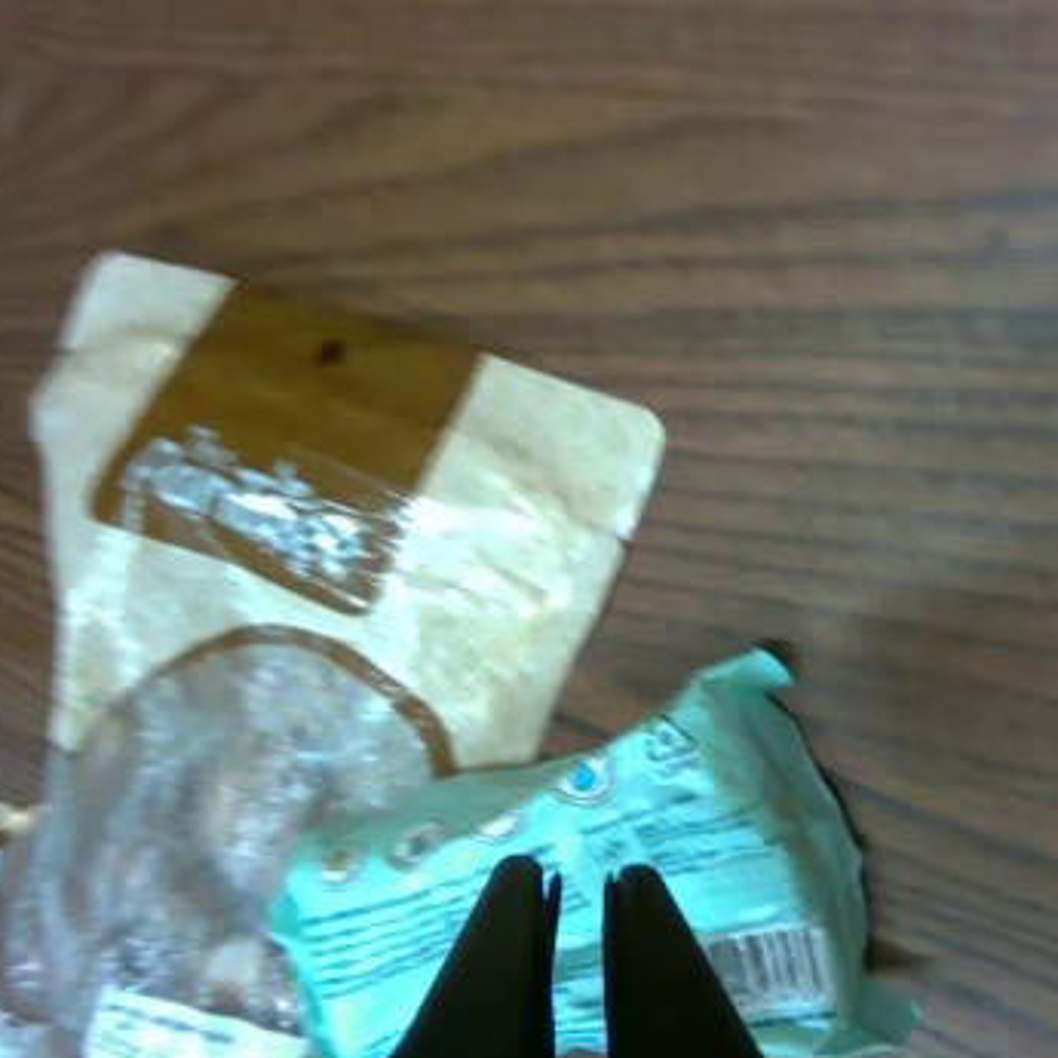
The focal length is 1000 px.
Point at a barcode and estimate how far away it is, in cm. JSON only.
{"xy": [771, 964], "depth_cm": 18.5}
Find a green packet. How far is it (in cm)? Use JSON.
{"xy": [700, 798], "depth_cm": 18.4}
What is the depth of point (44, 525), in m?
0.29
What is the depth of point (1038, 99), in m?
0.18
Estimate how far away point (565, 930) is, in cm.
19.6
